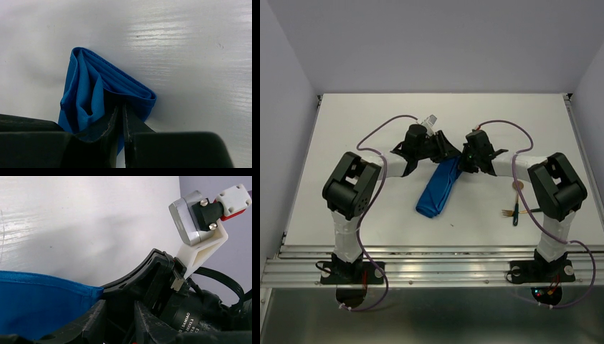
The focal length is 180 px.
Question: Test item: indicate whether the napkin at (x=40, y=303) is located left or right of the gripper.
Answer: left

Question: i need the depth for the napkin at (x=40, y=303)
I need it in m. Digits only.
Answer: 0.154

